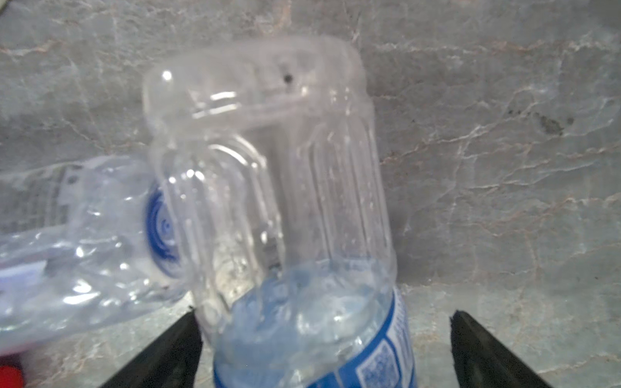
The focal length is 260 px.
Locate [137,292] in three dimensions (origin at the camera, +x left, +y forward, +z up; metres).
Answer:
(0.049, 0.079, -0.026)

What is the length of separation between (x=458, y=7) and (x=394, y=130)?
5.1cm

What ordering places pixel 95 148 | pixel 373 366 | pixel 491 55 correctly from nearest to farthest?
pixel 373 366 → pixel 491 55 → pixel 95 148

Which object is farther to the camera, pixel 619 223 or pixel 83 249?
pixel 619 223

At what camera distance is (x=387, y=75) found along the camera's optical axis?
10.4 centimetres

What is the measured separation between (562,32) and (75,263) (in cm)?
18.2

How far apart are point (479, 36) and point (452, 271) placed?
96mm

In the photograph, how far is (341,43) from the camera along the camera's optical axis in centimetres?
10.2

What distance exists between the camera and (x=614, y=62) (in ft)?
0.32

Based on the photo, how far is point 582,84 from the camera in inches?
3.88

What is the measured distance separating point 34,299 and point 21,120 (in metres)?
0.09

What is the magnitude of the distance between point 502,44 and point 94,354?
0.23 meters

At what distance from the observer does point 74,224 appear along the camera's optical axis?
0.239 feet

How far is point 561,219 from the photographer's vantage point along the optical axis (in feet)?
0.36

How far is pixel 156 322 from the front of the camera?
135 millimetres

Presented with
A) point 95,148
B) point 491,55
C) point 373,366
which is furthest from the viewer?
point 95,148

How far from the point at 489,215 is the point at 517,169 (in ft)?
0.07

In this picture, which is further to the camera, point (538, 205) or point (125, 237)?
point (538, 205)

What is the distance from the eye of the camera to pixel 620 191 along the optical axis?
10.6cm

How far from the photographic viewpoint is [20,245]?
2.87 inches

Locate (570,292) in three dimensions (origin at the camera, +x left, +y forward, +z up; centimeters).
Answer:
(-12.2, 11.7, -4.3)

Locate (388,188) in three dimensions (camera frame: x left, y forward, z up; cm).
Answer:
(-3.5, 11.3, 0.3)

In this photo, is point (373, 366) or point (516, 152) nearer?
point (373, 366)
